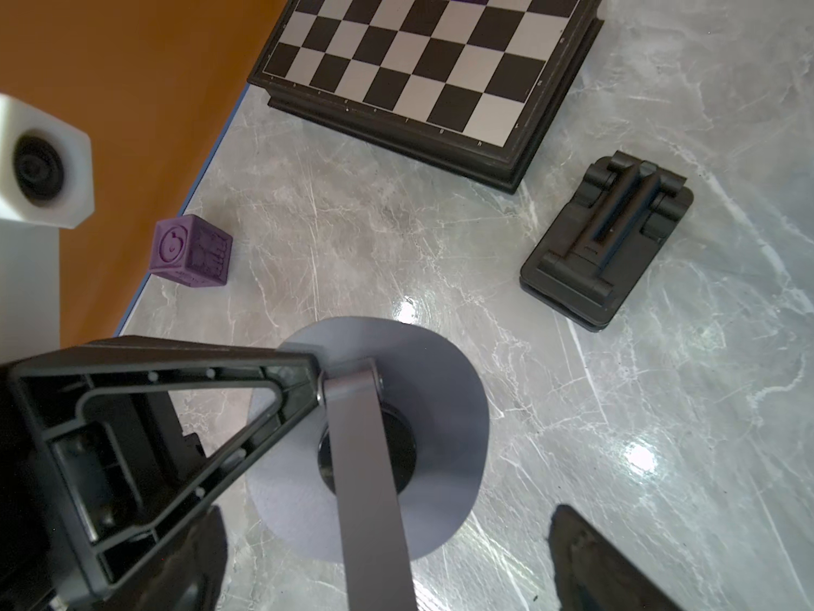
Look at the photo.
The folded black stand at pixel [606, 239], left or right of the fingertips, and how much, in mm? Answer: 148 mm to the right
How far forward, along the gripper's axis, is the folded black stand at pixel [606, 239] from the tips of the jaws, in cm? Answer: 18.3 cm
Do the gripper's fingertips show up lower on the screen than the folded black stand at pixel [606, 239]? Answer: yes
